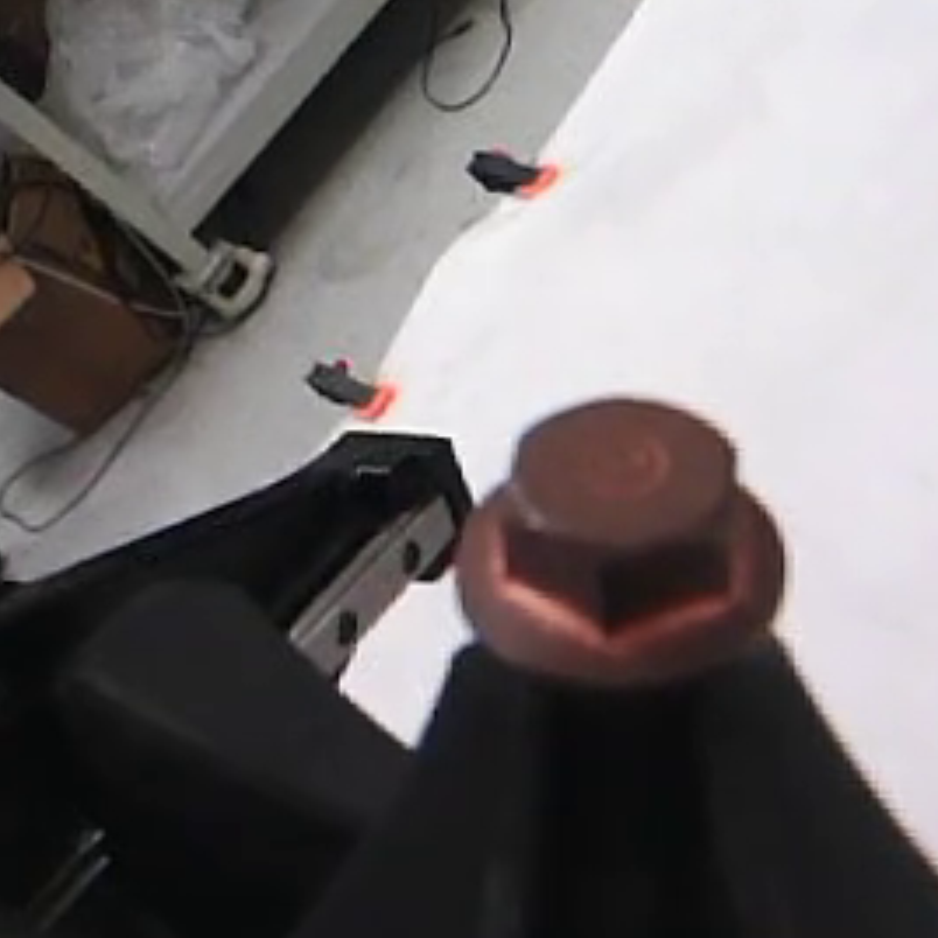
At what distance from the camera does the copper hex-head bolt @ (621, 565) appear? Report lengths in cm. Format: JSON
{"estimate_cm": 9.4}
To grasp the copper hex-head bolt @ (621, 565), what opening width is needed? Report lengths in cm. Format: JSON
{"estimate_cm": 1.7}
